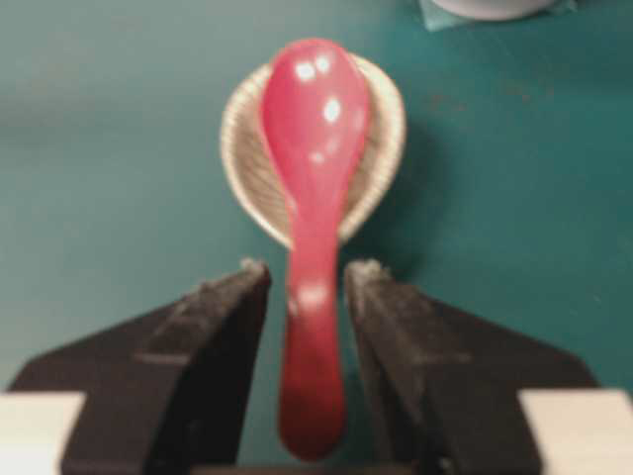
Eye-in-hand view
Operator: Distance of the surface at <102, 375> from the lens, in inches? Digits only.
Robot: 3.2
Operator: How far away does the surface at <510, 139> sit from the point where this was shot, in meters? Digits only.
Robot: 0.245
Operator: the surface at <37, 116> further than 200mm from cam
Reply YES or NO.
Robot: YES
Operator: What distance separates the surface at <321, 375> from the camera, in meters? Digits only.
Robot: 0.163
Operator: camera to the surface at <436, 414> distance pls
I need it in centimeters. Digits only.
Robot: 8.3
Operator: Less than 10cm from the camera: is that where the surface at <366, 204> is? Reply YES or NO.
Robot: NO
